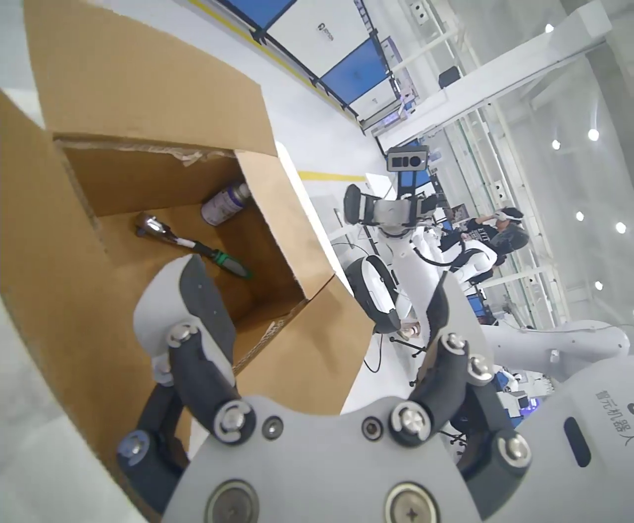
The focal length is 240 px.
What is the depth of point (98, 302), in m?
0.150
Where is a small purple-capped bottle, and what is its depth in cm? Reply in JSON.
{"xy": [226, 202], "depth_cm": 38.4}
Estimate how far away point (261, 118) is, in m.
0.372
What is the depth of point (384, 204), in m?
0.380
